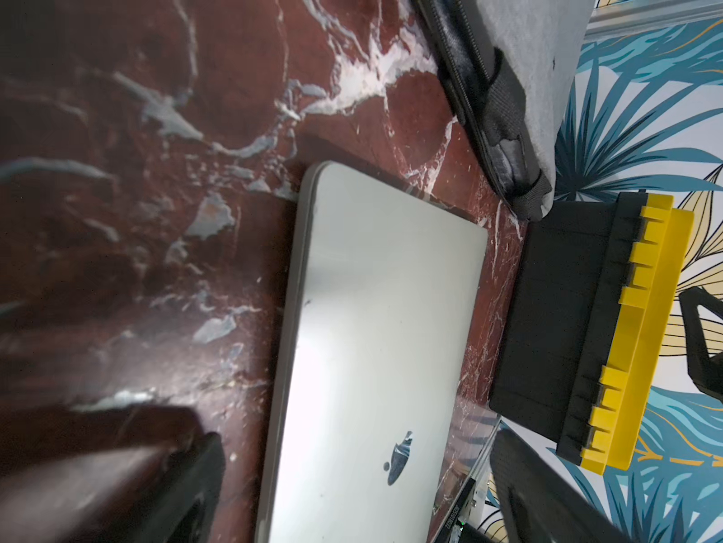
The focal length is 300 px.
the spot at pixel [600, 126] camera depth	22.2 inches
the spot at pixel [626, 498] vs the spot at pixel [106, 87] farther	the spot at pixel [626, 498]
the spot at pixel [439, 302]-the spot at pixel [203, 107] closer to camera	the spot at pixel [203, 107]
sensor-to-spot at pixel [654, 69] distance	20.5 inches
